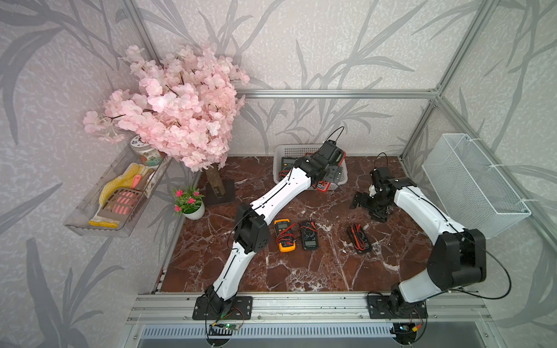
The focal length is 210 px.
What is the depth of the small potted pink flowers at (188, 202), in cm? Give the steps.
Actual span ~ 14.6 cm
Edges: (188, 186), (189, 219)
Apparent span = sqrt((189 - 188)**2 + (219 - 186)**2) = 33 px
Depth = focal length * actual span / apparent span = 210 * 14.6 / 33 = 92.9 cm
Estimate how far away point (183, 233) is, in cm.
93.5
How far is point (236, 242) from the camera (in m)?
0.595
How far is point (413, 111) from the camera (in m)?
1.060
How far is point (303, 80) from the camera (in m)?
0.944
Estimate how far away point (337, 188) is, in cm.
106.9
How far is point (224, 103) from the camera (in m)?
0.724
